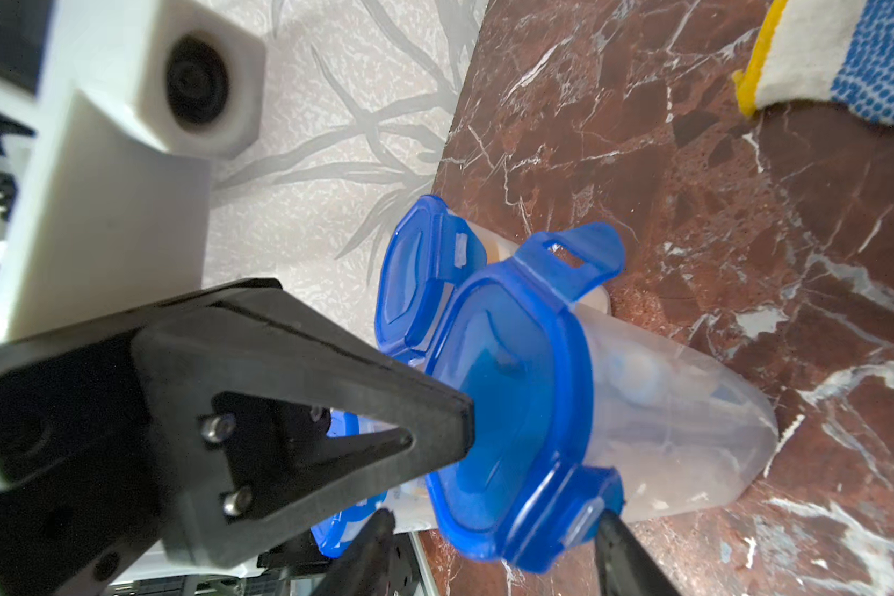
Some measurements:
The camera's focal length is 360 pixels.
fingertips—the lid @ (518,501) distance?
That's about 0.4 inches.

